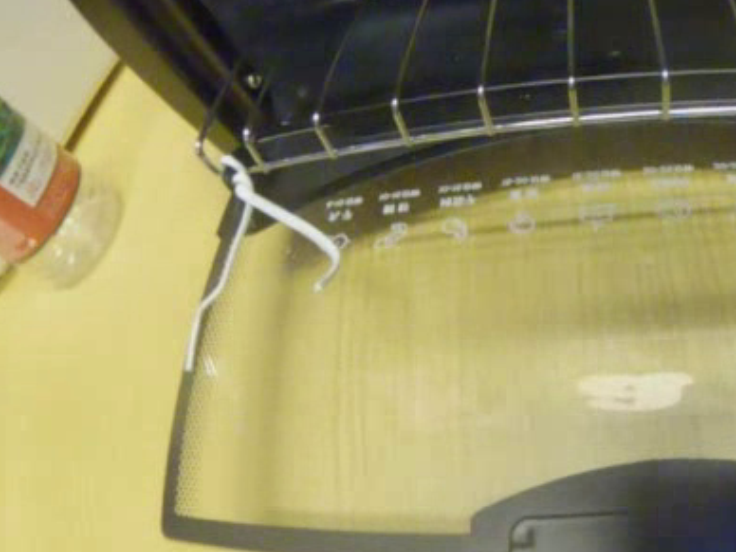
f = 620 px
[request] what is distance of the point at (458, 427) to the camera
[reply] 170 millimetres
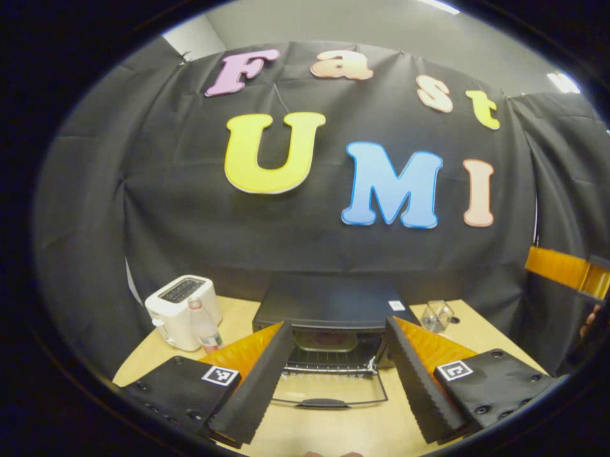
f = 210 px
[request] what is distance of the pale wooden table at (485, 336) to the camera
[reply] 368 millimetres
